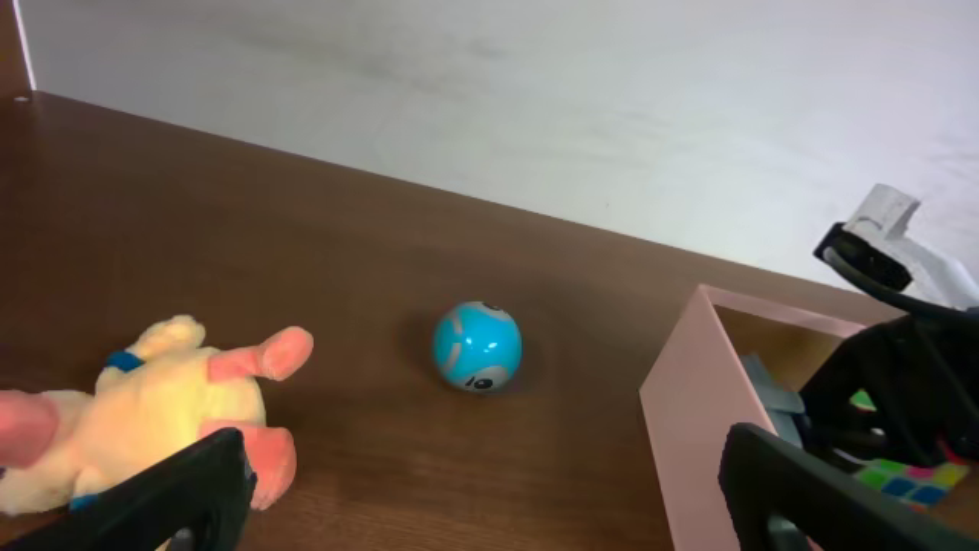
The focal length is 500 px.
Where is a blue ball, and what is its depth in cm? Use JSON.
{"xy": [478, 334], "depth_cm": 31.2}
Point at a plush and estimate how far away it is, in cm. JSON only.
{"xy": [178, 391], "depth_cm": 21.0}
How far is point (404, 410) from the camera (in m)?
0.32
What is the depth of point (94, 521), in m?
0.06
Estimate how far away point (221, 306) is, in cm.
35.5
